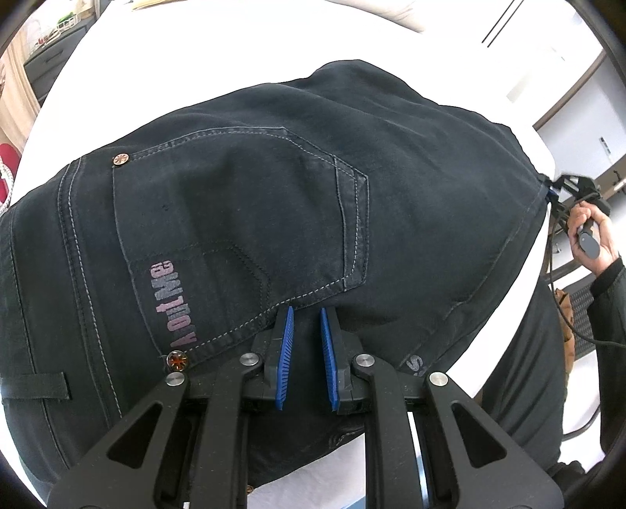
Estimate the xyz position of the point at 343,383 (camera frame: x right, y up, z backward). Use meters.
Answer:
(0.012, -0.041, -0.070)

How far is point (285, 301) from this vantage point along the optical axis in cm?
12.1

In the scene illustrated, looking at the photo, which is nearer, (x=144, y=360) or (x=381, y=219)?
(x=144, y=360)

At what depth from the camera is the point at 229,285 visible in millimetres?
115

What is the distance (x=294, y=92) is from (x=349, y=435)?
9.55 inches

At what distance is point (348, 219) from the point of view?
14.0 cm

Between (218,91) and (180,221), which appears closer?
(180,221)

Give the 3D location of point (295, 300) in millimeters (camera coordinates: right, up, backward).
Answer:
(-6, -22, -123)

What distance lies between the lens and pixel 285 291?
0.403ft

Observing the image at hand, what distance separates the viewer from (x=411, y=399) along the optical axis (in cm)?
6.4

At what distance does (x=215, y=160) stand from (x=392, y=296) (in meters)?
0.130

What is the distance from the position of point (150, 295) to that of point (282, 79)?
26.9 centimetres

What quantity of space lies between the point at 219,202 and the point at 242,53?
0.948 feet

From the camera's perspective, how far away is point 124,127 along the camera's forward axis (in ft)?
0.540

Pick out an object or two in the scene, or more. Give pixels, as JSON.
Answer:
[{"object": "white bed", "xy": [196, 51]}]

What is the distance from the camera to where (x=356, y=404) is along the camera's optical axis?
0.065 meters

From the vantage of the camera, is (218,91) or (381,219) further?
(218,91)

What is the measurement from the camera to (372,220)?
0.467 feet
